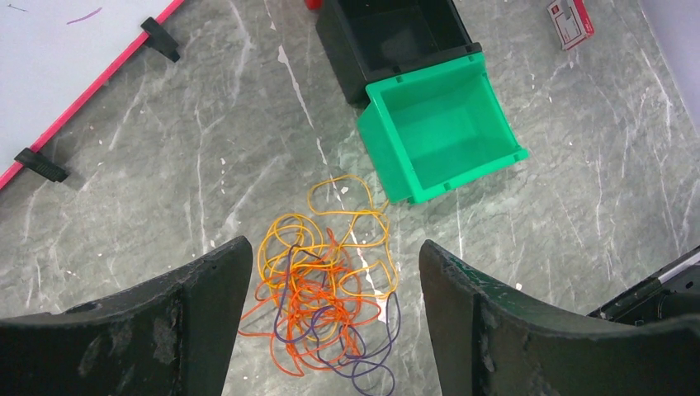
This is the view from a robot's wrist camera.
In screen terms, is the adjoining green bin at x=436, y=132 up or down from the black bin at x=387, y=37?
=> down
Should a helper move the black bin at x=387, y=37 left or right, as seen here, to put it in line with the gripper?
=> left
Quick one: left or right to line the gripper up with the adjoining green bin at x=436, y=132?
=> right
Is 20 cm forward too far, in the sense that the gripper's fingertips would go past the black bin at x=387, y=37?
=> no
